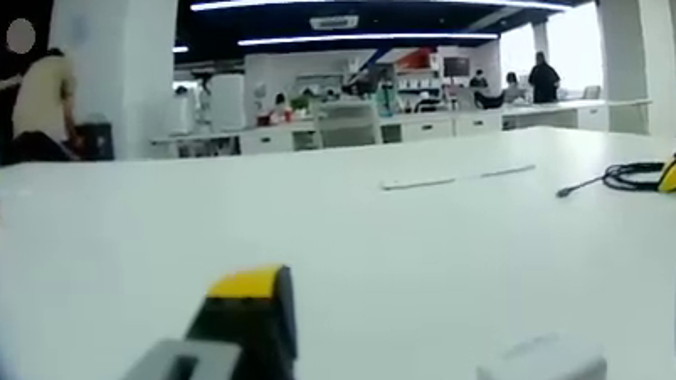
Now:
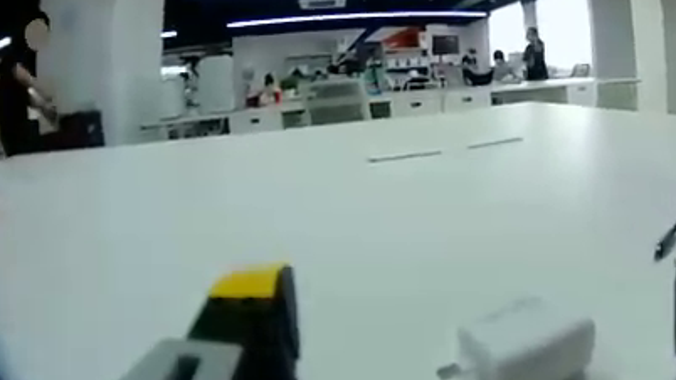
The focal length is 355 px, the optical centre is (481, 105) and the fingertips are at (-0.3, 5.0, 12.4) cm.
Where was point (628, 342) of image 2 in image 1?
[637, 374]
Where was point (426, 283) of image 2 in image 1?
[440, 315]
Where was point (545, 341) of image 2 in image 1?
[559, 378]
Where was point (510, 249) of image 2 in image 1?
[524, 281]
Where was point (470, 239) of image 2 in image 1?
[483, 271]
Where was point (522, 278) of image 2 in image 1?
[535, 311]
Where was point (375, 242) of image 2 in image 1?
[388, 272]
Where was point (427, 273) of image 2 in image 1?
[442, 305]
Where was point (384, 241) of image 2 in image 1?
[396, 271]
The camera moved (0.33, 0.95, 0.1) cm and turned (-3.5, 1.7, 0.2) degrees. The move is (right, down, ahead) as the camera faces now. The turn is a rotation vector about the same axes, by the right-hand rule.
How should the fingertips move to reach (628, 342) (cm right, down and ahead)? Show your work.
Same point in image 1: (637, 374)
Lens distortion: too large to triangulate
Depth by eye ~ 13.5 cm
Right of the camera ~ 7.2 cm
Down from the camera ~ 11.7 cm
From the fingertips = (right, down, depth) - fingertips = (7.2, 11.7, 13.5) - (-0.3, 5.0, 12.4) = (7.5, 6.7, 1.1) cm
Would the fingertips close on that exact spot? no
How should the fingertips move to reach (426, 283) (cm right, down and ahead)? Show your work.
Same point in image 1: (440, 315)
Lens distortion: too large to triangulate
Depth by eye ~ 21.0 cm
Right of the camera ~ -3.6 cm
Down from the camera ~ 11.7 cm
From the fingertips = (right, down, depth) - fingertips = (-3.6, 11.7, 21.0) - (-0.3, 5.0, 12.4) = (-3.3, 6.7, 8.6) cm
Would the fingertips close on that exact spot? no
